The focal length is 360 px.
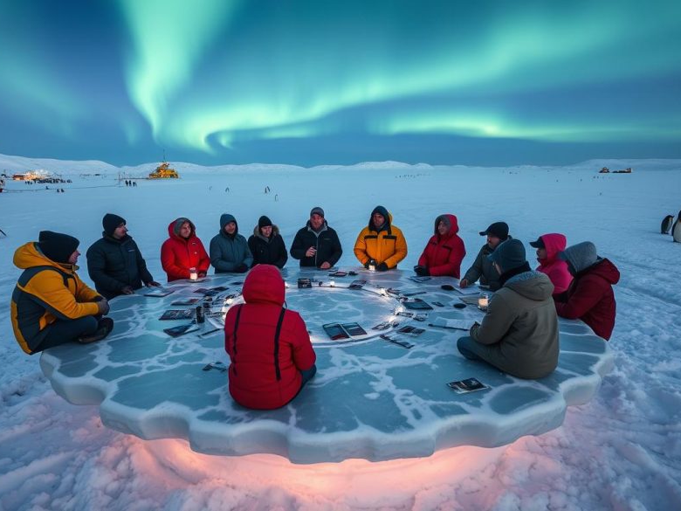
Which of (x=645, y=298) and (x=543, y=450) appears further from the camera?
(x=645, y=298)

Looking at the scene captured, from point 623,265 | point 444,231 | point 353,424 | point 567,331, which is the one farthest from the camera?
point 623,265

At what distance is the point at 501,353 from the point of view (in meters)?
3.29

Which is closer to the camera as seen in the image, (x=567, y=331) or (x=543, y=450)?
(x=543, y=450)

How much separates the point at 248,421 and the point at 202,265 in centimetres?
463

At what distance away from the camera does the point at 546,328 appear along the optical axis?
124 inches

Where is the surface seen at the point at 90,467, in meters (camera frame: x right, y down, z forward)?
(-2.34, 1.99, 3.24)

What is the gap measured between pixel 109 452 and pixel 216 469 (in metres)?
1.18

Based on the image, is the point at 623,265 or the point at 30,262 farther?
the point at 623,265

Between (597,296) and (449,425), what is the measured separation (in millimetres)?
2911

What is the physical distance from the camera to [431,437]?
2.56 metres

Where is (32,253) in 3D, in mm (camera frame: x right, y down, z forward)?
(-3193, -14, 3566)

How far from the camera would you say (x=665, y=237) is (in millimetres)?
13649

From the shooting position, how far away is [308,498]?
3.06 meters

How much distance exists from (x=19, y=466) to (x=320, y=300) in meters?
3.66

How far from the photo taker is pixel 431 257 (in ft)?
22.0

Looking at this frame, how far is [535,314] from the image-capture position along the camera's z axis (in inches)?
122

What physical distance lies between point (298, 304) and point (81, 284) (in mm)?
2695

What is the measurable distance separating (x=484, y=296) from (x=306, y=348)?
3.40 meters

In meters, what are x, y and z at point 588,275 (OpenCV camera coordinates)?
(2.91, 0.24, 4.37)

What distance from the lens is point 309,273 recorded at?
671 centimetres

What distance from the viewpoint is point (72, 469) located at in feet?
10.7

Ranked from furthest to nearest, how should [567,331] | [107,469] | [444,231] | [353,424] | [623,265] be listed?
1. [623,265]
2. [444,231]
3. [567,331]
4. [107,469]
5. [353,424]
